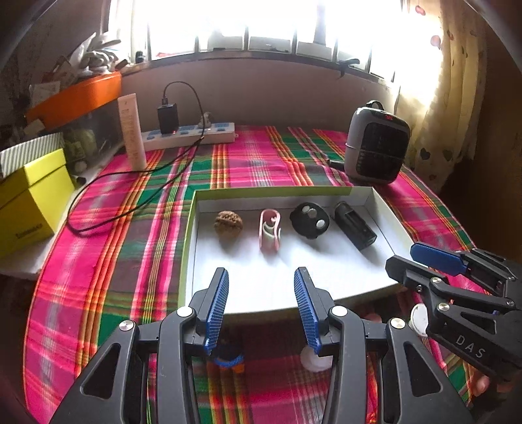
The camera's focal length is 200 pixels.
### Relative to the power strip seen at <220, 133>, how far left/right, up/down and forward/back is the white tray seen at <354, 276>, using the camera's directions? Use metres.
0.186 to the right; 0.247 down; 0.203 back

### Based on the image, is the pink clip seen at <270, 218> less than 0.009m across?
no

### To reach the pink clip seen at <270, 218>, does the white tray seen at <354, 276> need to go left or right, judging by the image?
left

